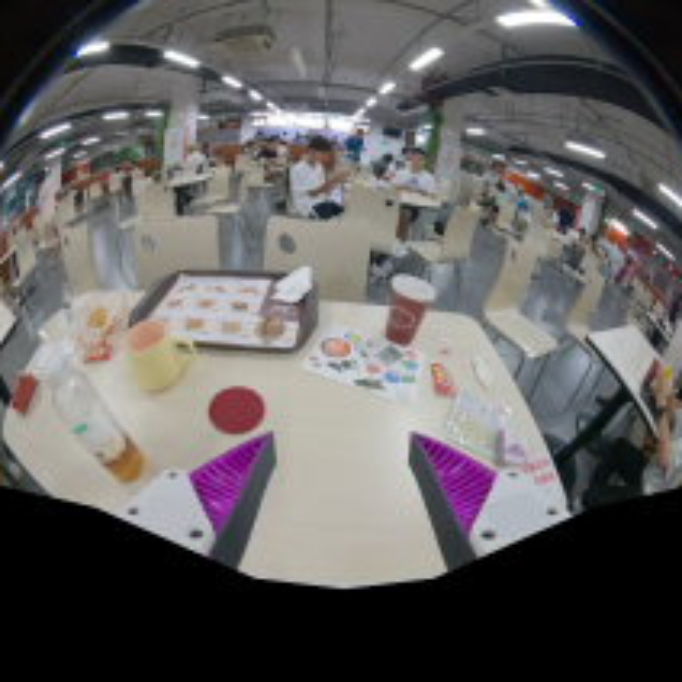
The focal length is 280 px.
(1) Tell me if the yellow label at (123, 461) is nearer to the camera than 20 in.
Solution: yes
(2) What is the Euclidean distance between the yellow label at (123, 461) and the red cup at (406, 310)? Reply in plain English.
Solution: About 21.0 in apart.
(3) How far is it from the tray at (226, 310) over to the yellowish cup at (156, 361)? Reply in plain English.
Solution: roughly 9.5 in
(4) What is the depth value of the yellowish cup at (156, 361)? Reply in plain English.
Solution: Estimated at 14.4 in.
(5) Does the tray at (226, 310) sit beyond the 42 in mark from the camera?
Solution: no
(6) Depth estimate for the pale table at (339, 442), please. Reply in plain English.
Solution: Its depth is about 15.3 in.
